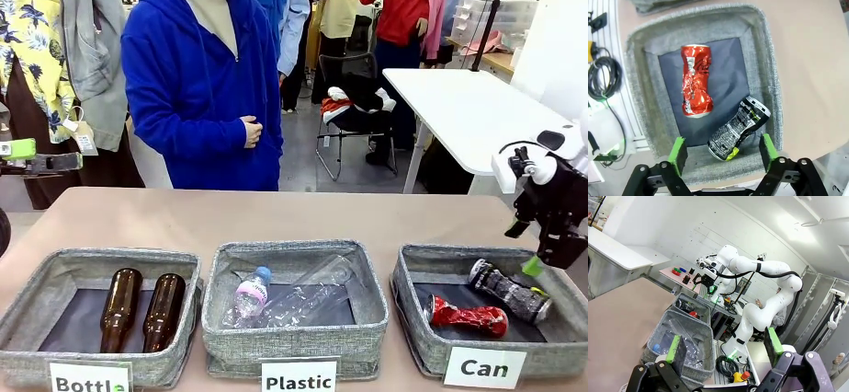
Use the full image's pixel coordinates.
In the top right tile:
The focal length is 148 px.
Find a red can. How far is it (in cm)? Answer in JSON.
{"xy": [695, 80], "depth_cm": 23.5}
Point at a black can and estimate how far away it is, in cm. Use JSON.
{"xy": [739, 128], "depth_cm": 26.4}
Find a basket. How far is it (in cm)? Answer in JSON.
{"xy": [637, 81], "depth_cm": 20.9}
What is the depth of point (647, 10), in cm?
23.2
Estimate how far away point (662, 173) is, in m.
0.086
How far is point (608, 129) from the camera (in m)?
0.373
